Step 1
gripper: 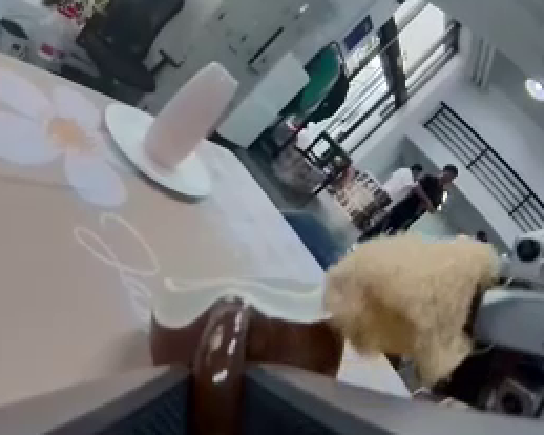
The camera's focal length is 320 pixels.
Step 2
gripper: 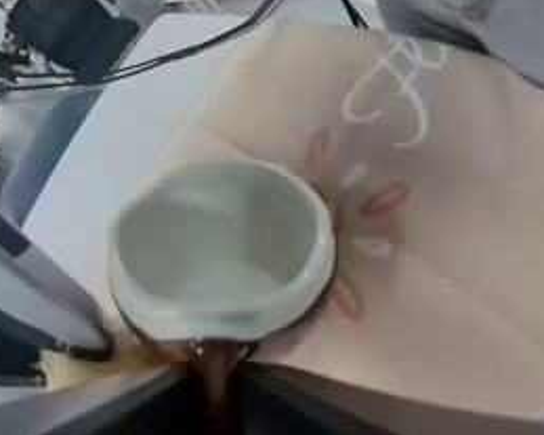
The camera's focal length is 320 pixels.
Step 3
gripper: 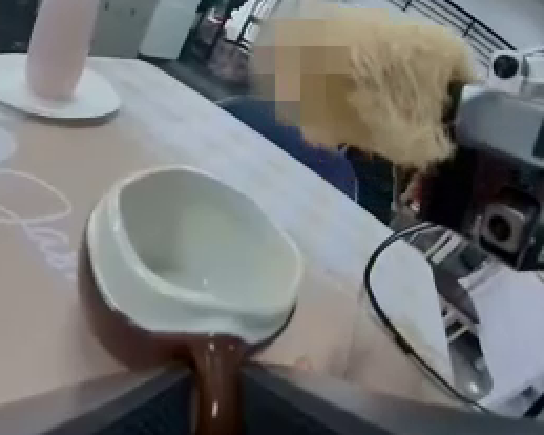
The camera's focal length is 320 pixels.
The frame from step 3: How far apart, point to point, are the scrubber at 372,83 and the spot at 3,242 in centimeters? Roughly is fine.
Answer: Somewhere around 18 cm.
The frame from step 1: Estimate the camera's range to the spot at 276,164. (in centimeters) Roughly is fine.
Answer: Somewhere near 339 cm.
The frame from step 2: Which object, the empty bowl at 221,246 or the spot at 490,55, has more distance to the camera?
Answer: The spot at 490,55 is farther.
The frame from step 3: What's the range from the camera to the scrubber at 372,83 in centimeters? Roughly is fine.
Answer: 9 cm from the camera.
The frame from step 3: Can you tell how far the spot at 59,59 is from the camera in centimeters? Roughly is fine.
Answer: Its depth is about 24 cm.
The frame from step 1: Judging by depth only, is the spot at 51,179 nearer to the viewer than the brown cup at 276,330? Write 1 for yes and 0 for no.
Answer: 0
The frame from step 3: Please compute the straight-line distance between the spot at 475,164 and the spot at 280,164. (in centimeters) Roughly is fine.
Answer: It's about 30 cm.
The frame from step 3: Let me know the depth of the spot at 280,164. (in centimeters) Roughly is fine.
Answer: It's about 44 cm away.
